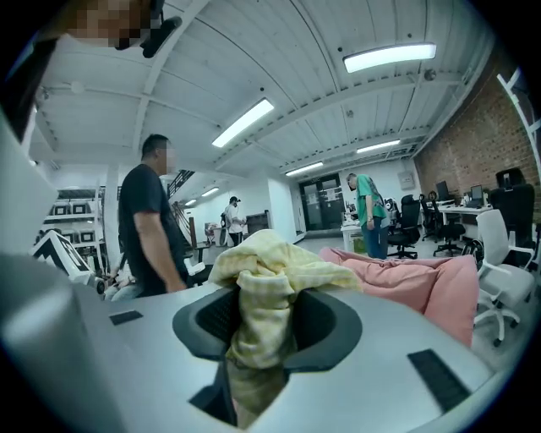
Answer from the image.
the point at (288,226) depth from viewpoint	14.3 feet.
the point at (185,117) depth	5.1 feet.
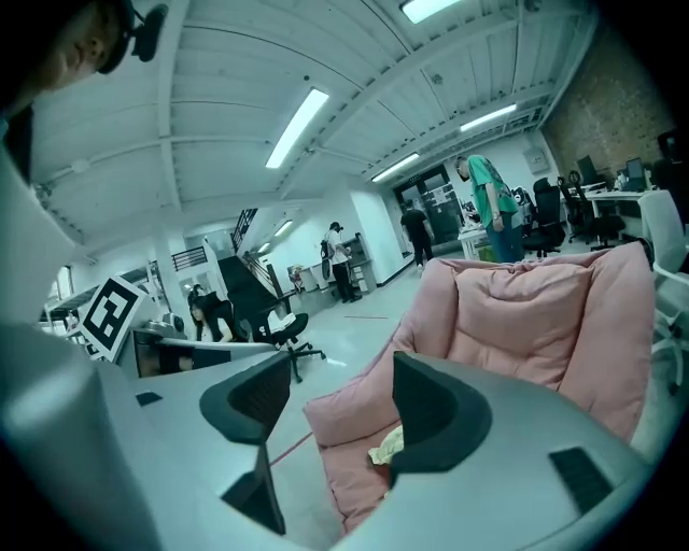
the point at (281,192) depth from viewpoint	10.4 feet.
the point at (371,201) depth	13.3 feet.
